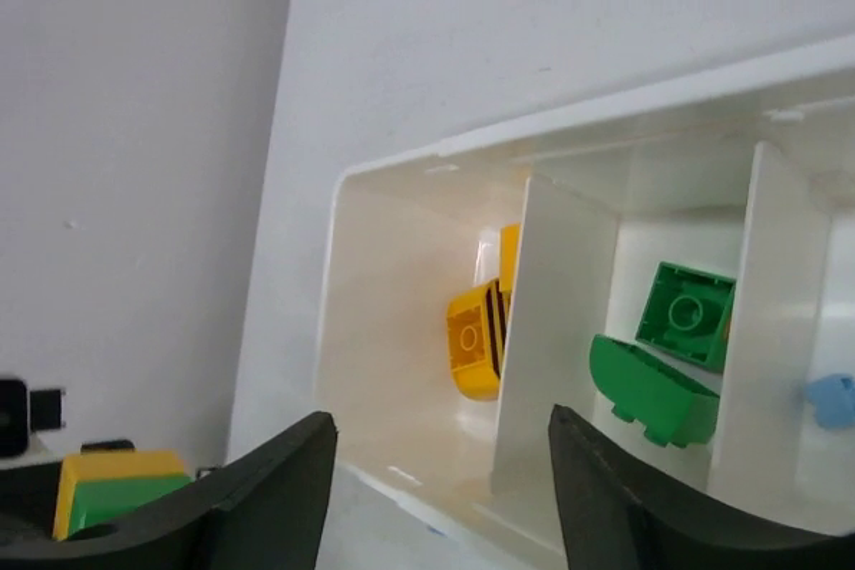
Is the light blue lego near 837,398 outside the sphere of radius 0.16 metres centered on the gripper fingertips? Write 1 for yes and 0 for no.
0
The green lego near 674,408 is where the light blue lego near 837,398 has to end up. Which way does it move, left or right?
Left.
Moving the green brick near 101,501 toward the green lego near 674,408: is that a move to the left or to the right in this view?
Right.
If you start at the green brick near 101,501 and move toward the green lego near 674,408 in the picture, do you go down or up?
Up.
